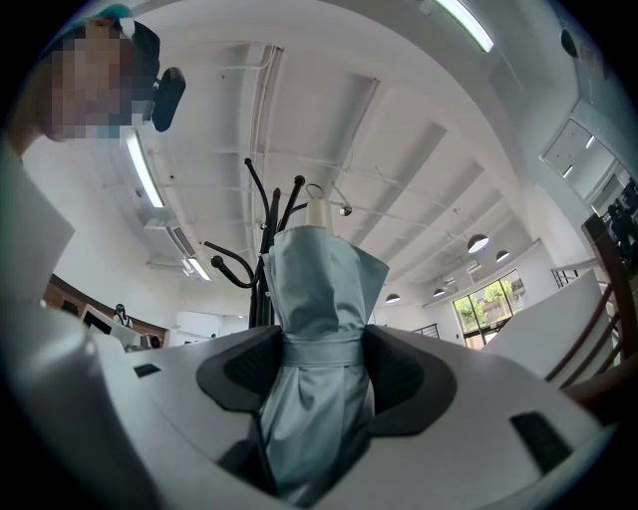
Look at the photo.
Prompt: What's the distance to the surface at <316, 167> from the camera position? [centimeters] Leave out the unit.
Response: 226.4

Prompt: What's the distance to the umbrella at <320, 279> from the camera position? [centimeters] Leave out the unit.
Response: 7.2

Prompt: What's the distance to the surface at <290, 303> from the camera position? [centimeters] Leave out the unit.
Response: 7.7

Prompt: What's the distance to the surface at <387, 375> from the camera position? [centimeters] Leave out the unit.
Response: 6.2

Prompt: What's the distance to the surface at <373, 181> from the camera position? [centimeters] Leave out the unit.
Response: 260.2

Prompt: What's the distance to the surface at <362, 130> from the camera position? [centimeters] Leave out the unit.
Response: 173.0

